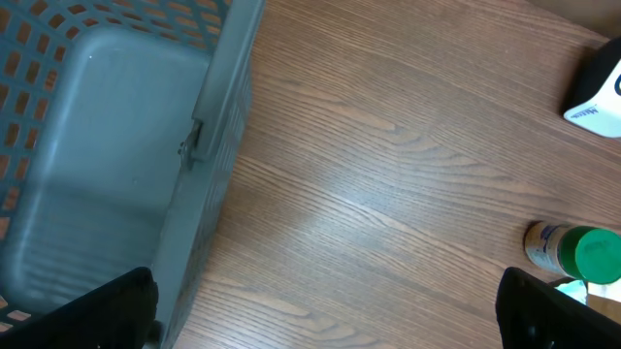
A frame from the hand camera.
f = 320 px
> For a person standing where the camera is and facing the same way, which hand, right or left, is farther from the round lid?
left
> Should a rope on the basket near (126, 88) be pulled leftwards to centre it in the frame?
no
